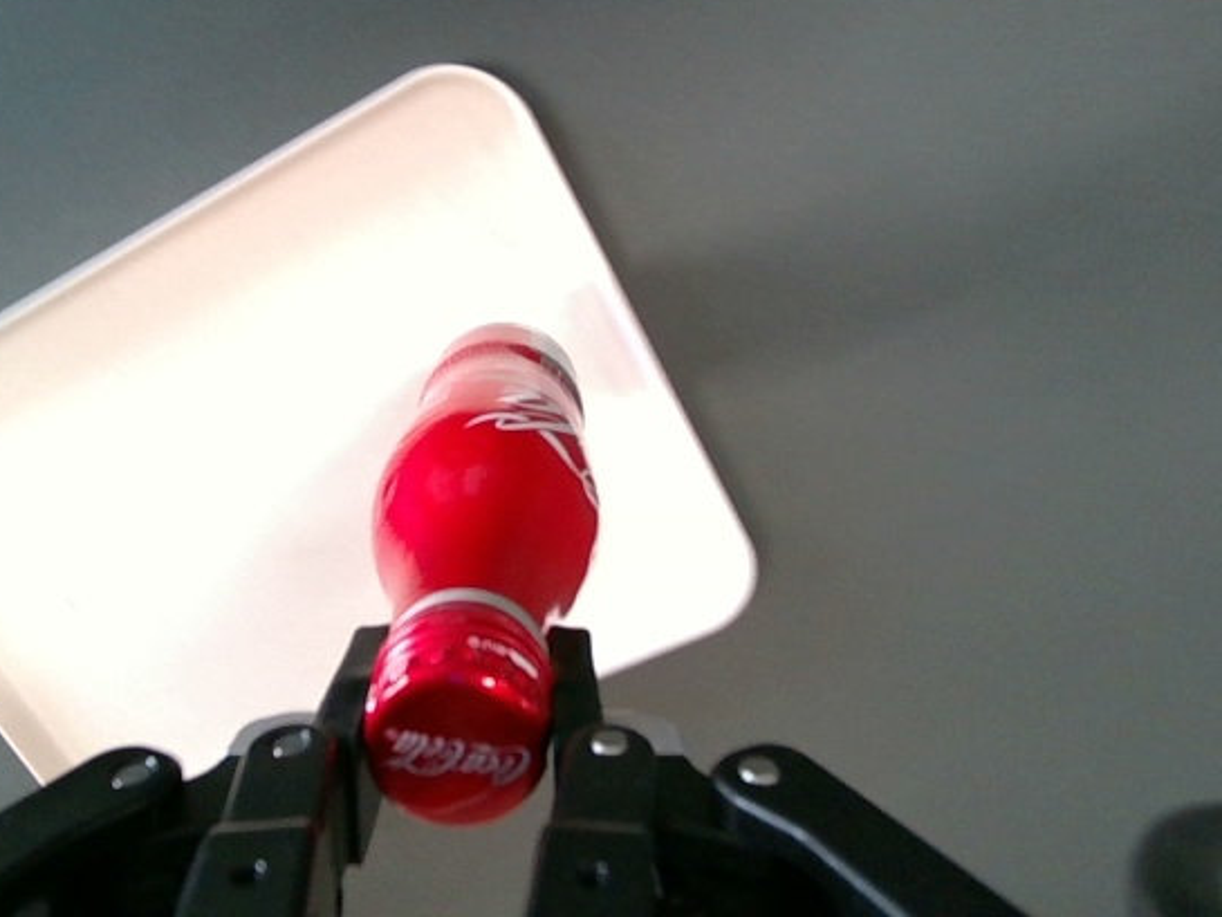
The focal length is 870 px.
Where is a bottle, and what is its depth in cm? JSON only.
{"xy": [487, 503], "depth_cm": 15.1}
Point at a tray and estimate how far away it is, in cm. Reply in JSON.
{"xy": [108, 496], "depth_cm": 39.5}
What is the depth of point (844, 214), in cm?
33.5
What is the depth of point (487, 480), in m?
0.155
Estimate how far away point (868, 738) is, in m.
0.399
